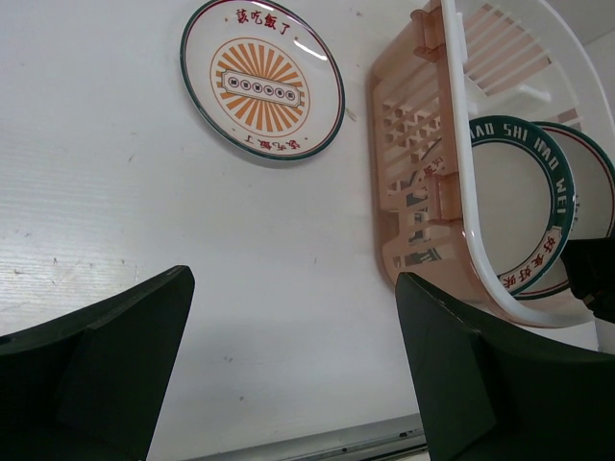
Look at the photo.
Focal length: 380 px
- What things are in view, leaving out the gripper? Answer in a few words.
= Plates, a basket and a tabletop
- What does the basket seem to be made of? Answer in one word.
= Plastic
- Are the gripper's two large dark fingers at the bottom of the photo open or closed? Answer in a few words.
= Open, spread apart
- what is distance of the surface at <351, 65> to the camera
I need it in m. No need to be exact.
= 0.51
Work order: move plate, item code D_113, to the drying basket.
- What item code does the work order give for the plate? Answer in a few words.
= D_113
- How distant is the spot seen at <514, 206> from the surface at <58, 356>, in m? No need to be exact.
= 0.40
